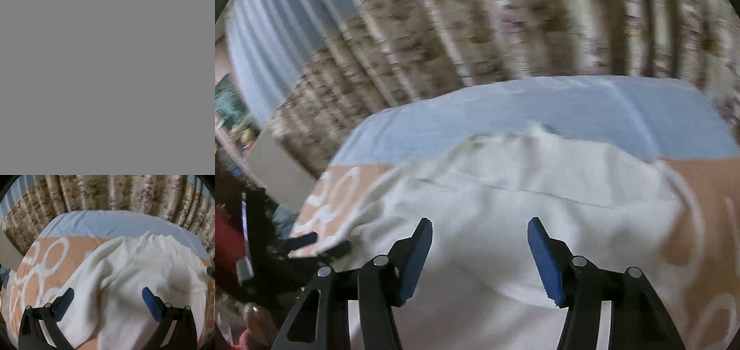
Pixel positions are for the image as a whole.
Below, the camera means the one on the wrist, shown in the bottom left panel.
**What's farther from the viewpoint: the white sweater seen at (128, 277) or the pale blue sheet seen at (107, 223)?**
The pale blue sheet.

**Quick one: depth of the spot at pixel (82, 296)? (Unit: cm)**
That's 13.9 centimeters.

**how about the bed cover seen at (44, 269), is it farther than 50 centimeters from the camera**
No

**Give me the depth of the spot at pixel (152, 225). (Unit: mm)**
It's 303 millimeters away.

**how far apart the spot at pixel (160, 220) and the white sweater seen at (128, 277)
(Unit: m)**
Straight line: 0.395 meters.

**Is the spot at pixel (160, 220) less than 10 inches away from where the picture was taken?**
No

